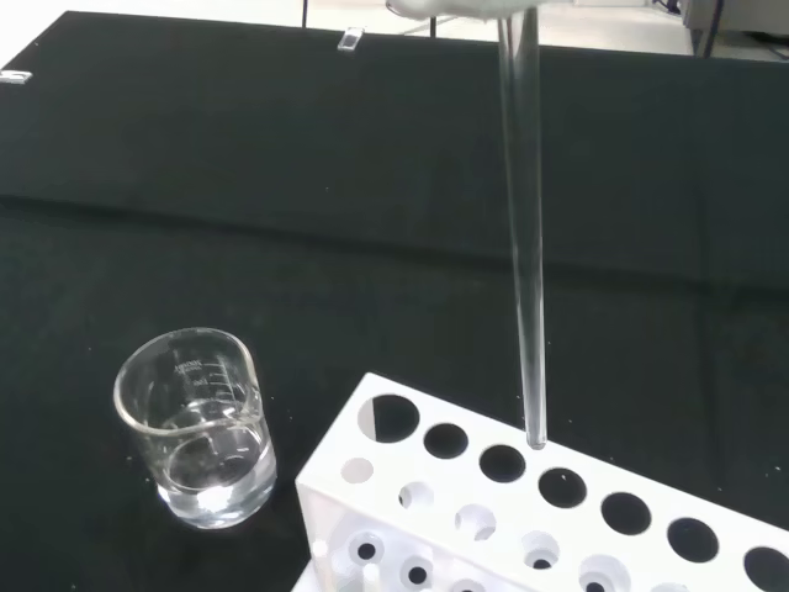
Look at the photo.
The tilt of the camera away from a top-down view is 44°.
